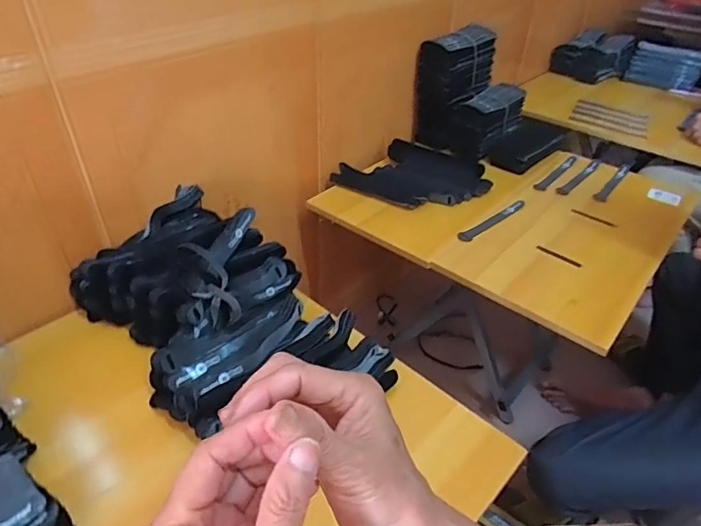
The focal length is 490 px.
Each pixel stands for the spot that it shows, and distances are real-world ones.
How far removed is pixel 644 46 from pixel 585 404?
1.170 meters

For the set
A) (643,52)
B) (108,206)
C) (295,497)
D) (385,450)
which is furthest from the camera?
(643,52)

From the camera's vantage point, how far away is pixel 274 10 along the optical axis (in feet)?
2.643

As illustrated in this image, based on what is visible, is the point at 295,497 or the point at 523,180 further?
the point at 523,180

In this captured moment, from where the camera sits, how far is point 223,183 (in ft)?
2.816

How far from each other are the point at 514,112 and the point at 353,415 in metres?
1.089

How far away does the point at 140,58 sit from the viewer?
2.245 feet

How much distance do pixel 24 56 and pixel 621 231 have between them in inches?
37.69

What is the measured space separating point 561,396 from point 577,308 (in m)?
0.525

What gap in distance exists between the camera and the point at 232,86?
0.818m

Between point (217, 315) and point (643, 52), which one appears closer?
point (217, 315)

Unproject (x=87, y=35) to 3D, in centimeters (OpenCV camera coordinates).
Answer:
(-33.0, -28.4, 61.0)

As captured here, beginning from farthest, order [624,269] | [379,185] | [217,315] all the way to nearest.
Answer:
[379,185] → [624,269] → [217,315]

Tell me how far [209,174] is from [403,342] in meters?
0.807

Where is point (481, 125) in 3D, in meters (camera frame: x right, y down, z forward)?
(0.295, -0.310, 1.102)

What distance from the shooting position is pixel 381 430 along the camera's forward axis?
248 millimetres

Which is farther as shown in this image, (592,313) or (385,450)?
(592,313)

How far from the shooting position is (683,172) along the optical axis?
4.124 ft

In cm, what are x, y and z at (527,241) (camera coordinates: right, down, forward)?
(32.3, -4.0, 89.5)

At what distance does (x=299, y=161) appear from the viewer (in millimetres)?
982

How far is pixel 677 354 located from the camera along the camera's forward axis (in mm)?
1090

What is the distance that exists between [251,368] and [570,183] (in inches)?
31.84

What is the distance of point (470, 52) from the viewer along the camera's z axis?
1098 mm
